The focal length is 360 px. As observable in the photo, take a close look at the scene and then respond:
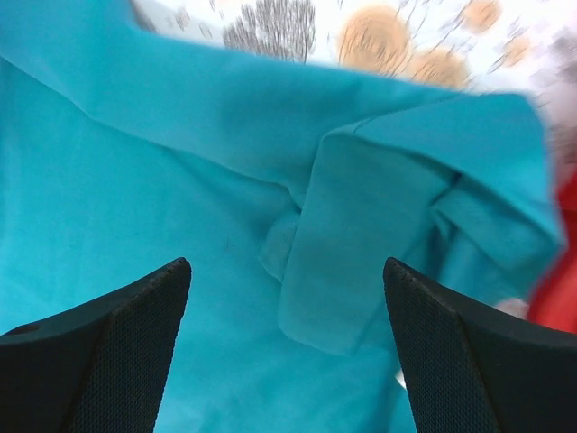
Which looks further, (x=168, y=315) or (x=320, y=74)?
(x=320, y=74)

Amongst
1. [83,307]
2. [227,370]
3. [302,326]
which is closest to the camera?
[83,307]

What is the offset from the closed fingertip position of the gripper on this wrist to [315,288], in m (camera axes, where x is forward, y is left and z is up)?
(0.052, -0.016, -0.019)

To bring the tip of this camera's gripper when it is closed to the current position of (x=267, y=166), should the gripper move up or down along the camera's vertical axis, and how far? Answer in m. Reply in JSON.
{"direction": "up", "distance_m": 0.050}

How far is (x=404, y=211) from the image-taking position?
0.187 metres

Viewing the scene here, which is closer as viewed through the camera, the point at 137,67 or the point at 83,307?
the point at 83,307

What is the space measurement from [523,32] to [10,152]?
33.1 cm

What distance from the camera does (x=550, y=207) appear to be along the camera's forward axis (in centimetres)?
13.7

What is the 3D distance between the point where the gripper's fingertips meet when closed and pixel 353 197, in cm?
6.0

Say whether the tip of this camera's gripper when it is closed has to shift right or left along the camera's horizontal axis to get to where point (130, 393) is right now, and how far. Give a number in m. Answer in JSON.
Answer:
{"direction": "left", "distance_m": 0.042}

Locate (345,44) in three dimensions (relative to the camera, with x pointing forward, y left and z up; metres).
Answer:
(0.203, -0.033, 0.101)

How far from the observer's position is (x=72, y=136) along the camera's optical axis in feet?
0.781

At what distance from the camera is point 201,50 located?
0.192m

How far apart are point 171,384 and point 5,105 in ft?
0.745

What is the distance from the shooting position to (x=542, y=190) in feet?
0.453

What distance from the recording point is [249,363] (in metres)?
0.239

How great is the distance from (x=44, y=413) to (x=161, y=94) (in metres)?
0.179

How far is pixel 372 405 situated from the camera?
0.229 metres

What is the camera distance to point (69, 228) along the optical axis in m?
0.249

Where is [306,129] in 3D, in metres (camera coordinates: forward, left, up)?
(0.192, -0.009, 0.049)

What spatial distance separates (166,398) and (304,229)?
16.9cm

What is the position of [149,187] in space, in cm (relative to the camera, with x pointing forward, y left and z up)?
(23.4, 9.3, 2.2)

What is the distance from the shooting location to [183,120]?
206mm

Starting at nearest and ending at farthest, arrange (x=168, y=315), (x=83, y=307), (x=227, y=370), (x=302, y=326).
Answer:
(x=83, y=307) → (x=168, y=315) → (x=302, y=326) → (x=227, y=370)

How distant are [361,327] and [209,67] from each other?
0.169 metres

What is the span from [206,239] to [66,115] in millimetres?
128
